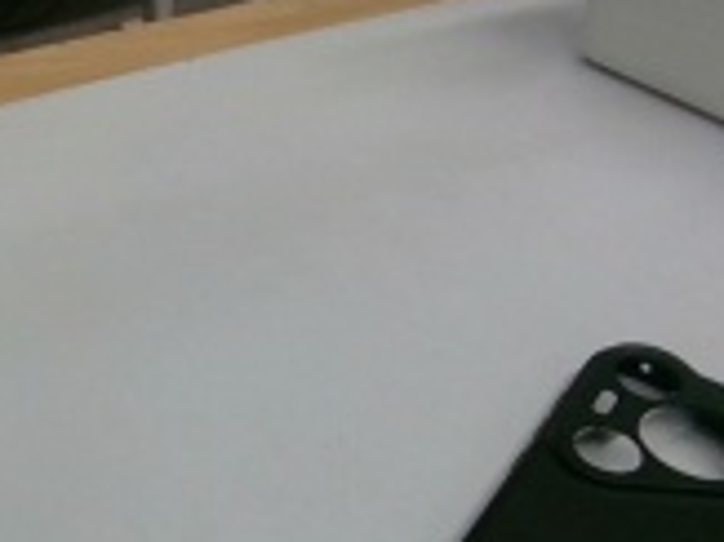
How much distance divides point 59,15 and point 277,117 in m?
1.851

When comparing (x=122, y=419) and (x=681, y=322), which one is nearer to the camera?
(x=122, y=419)

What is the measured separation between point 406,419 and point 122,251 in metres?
0.118

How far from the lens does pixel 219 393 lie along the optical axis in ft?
0.899

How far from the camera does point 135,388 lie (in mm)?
270

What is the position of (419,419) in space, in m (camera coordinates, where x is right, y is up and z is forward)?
(0.015, -0.042, 0.276)

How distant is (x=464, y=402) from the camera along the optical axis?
285mm

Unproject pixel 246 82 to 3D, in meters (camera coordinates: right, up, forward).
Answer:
(-0.055, 0.088, 0.452)

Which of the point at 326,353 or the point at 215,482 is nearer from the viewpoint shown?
the point at 215,482

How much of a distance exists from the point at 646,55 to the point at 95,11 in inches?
74.15

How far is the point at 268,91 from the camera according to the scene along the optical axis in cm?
44.5

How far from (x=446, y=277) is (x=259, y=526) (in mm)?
128

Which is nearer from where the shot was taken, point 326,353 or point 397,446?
point 397,446

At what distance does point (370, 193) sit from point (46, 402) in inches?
6.41

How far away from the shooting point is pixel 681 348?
1.049ft

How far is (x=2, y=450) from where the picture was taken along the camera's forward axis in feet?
0.799

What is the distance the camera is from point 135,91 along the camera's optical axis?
431mm

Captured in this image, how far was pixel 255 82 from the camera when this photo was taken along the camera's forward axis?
0.453 meters

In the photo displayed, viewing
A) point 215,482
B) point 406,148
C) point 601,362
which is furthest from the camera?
point 406,148

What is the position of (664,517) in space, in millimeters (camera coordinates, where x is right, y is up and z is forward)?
(71, -60, 245)

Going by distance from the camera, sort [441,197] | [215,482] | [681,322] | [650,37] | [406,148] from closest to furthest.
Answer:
[215,482] → [681,322] → [441,197] → [406,148] → [650,37]

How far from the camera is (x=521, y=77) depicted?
48.4 cm

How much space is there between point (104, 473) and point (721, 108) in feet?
1.079
